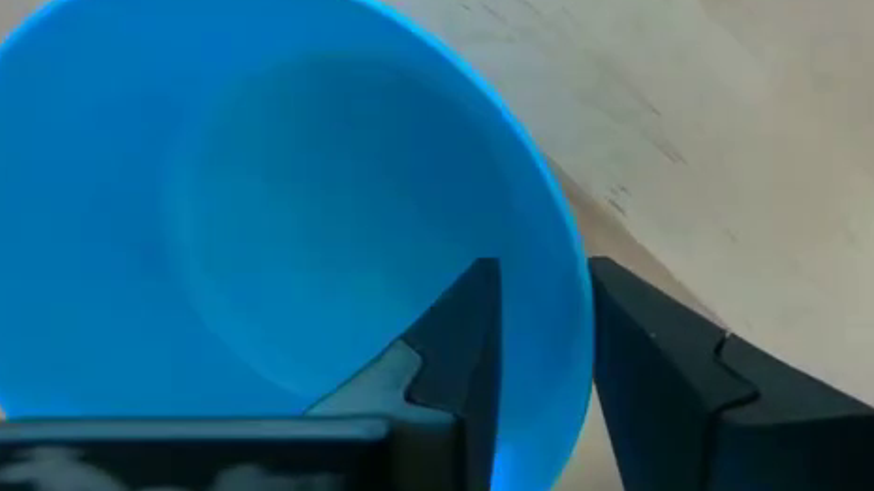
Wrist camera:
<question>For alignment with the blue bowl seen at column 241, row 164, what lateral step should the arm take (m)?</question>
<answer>left: 0.071 m</answer>
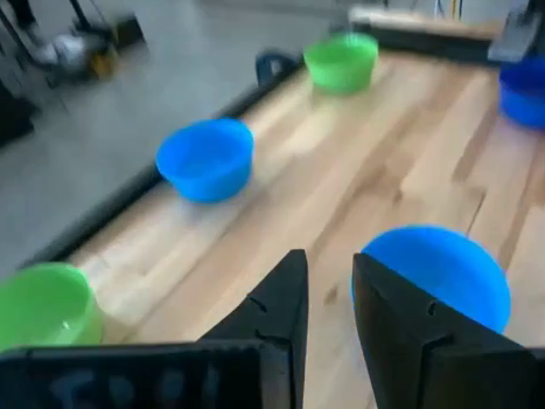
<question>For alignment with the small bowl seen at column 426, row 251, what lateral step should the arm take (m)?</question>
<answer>right: 0.103 m</answer>
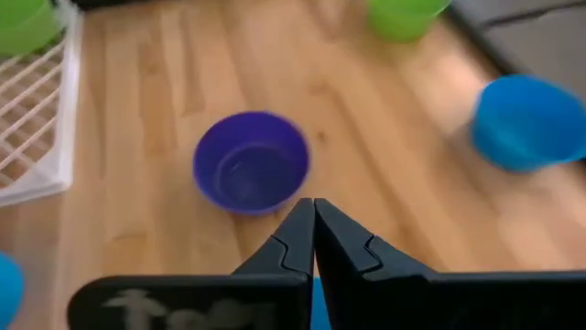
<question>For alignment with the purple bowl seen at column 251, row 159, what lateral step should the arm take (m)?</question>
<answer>left: 0.057 m</answer>
